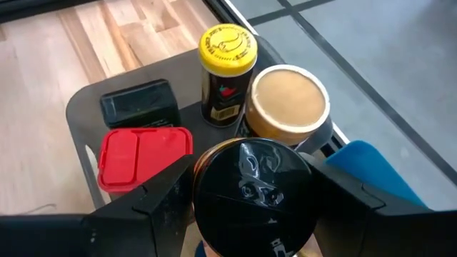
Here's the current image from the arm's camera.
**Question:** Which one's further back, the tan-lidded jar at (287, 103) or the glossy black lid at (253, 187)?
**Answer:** The more distant is the tan-lidded jar.

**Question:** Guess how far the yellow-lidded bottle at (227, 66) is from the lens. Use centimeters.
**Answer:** Depth: 18.3 cm.

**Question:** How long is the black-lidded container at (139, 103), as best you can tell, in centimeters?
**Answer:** Maybe 5.7 cm.

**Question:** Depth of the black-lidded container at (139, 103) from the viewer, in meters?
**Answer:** Maybe 0.186 m.

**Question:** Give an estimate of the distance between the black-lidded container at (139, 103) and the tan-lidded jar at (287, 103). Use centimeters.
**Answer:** The distance is about 11.4 cm.

